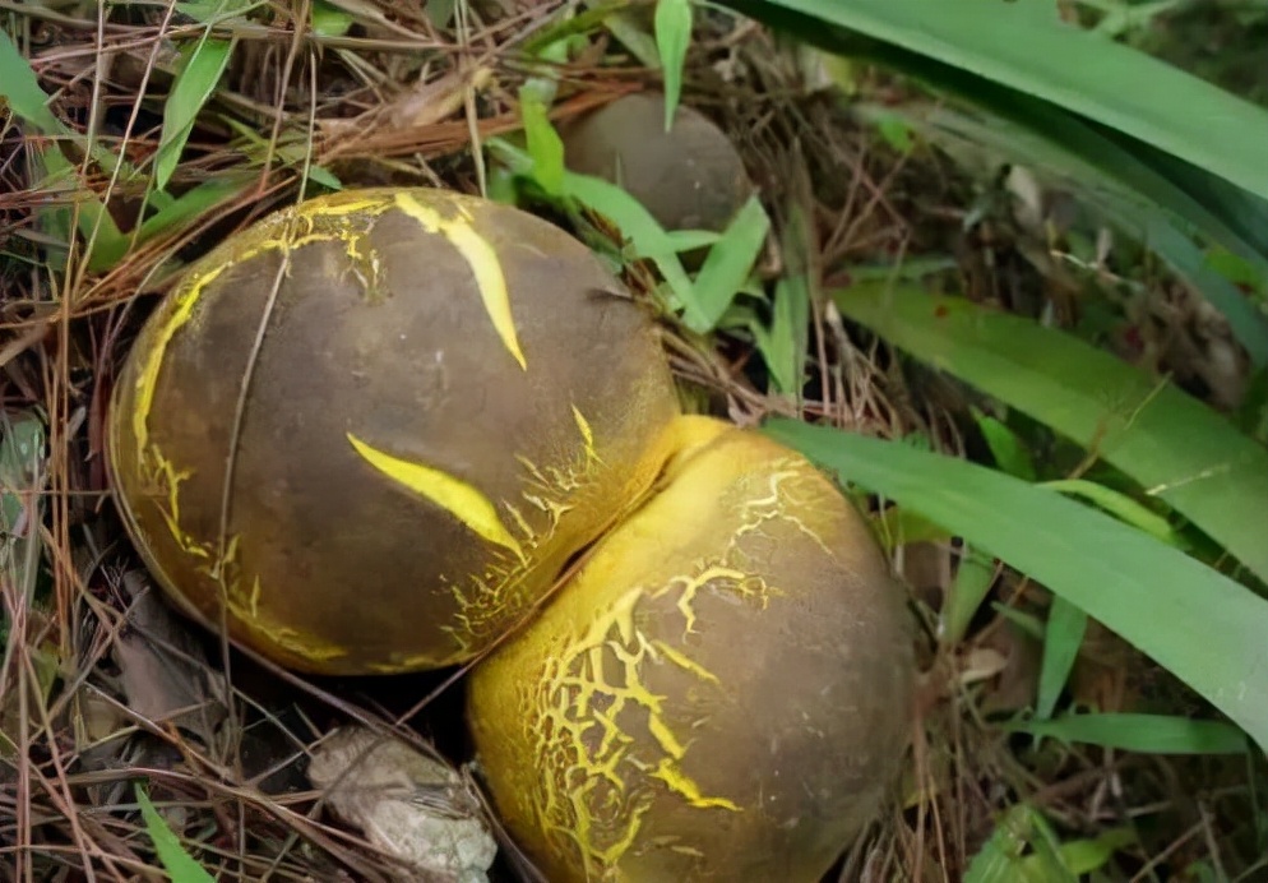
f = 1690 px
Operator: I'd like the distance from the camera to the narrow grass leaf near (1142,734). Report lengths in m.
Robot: The camera is 0.354 meters from the narrow grass leaf near (1142,734).
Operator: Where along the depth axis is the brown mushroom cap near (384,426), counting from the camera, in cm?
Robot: Its depth is about 27.8 centimeters.
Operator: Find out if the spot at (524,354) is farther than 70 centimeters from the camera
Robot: no
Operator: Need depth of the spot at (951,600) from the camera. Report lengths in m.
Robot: 0.367 meters or so.
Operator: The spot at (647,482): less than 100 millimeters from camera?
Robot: no
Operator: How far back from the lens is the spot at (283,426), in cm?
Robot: Depth: 27.9 centimeters.
